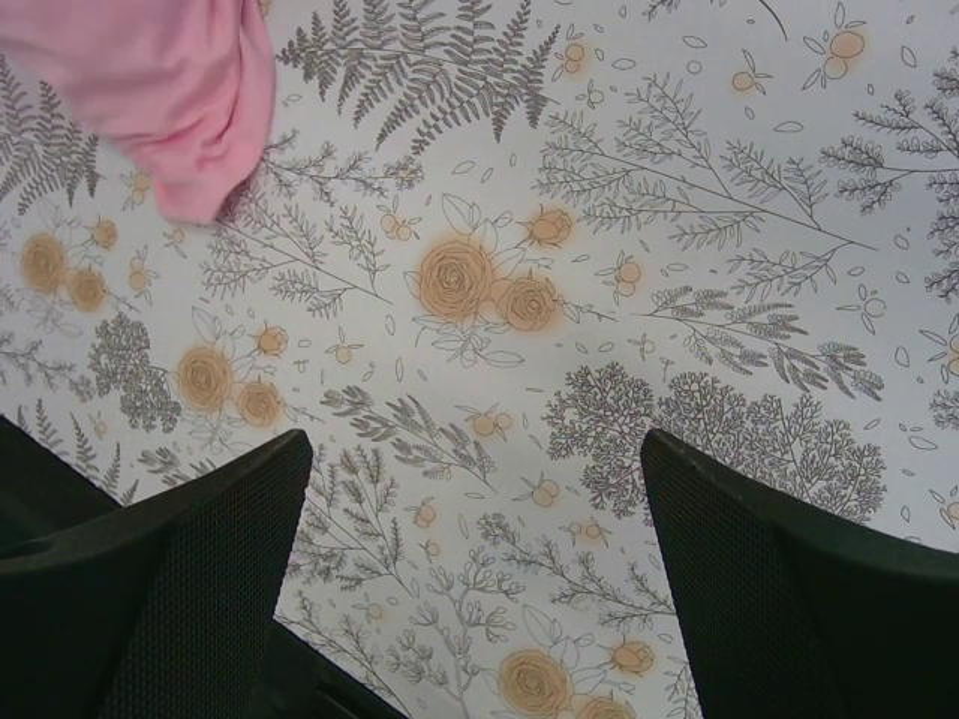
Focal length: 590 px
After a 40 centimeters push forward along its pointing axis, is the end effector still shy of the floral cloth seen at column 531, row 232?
Nope
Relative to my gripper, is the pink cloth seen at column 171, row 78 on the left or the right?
Left
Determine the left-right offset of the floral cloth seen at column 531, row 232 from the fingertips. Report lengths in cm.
Right 2.6 centimeters
